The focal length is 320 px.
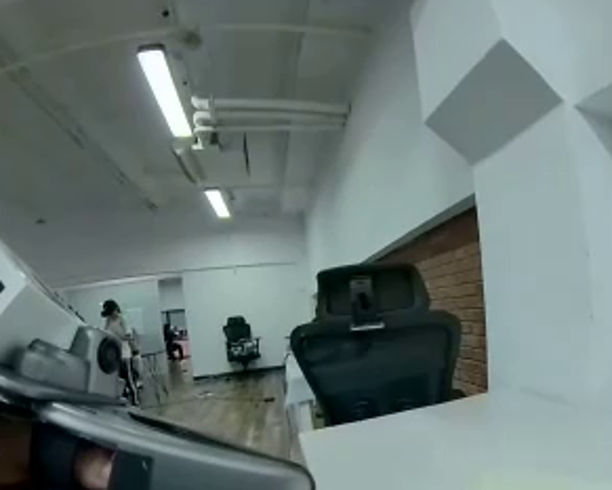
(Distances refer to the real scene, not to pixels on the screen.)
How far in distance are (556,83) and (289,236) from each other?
501.9 cm

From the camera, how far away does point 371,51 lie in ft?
7.314

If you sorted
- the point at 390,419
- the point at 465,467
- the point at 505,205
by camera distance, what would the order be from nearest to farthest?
the point at 465,467
the point at 390,419
the point at 505,205

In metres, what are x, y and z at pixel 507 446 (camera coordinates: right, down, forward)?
(0.331, 0.332, 0.384)

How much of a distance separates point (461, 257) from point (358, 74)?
189.4 centimetres

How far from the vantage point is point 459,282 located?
1339 millimetres

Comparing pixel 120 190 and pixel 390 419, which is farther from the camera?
pixel 120 190

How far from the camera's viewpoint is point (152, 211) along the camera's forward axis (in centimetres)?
584.2

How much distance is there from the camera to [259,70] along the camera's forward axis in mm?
2918

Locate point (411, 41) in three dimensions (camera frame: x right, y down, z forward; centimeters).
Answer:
(48.4, -111.6, 159.2)

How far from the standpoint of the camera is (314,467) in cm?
45.4

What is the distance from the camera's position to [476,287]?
120.3 cm

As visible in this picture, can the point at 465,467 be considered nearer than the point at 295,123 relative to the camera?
Yes

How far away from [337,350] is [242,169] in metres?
3.669

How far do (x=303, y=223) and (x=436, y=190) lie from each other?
4.440 m

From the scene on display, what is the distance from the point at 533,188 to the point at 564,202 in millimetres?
116

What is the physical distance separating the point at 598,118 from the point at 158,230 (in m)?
6.146

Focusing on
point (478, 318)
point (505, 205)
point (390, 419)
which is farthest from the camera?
point (478, 318)

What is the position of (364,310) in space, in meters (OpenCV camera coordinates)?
(0.150, 0.167, 0.811)

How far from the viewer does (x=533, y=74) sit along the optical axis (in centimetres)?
59.5

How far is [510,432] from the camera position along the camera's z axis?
43.6 centimetres

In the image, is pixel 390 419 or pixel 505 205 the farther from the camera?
pixel 505 205

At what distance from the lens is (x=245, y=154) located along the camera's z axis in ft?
12.634
